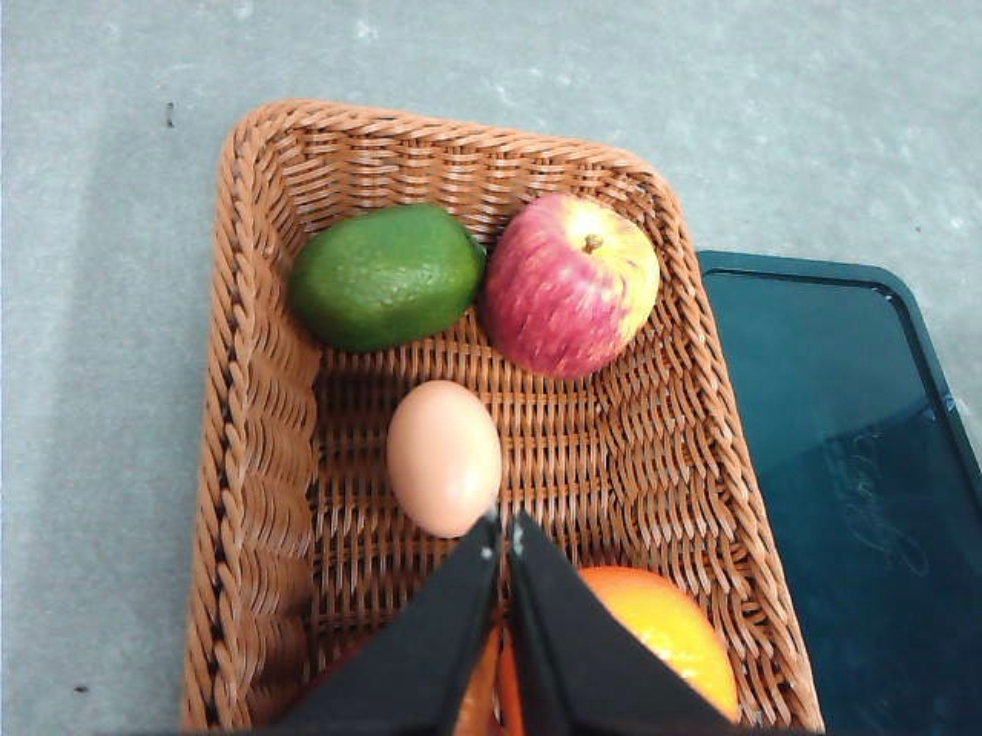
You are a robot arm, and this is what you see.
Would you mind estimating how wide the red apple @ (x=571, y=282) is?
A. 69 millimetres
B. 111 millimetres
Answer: A
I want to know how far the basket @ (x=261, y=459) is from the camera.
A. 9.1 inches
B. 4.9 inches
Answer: A
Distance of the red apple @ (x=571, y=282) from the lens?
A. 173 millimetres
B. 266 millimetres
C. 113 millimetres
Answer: B
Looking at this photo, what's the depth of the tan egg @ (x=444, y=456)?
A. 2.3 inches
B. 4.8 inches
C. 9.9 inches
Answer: C
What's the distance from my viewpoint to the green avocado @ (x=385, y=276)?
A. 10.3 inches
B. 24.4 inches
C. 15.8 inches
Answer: A
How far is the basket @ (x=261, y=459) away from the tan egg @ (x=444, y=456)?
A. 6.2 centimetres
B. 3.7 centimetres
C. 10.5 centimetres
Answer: A
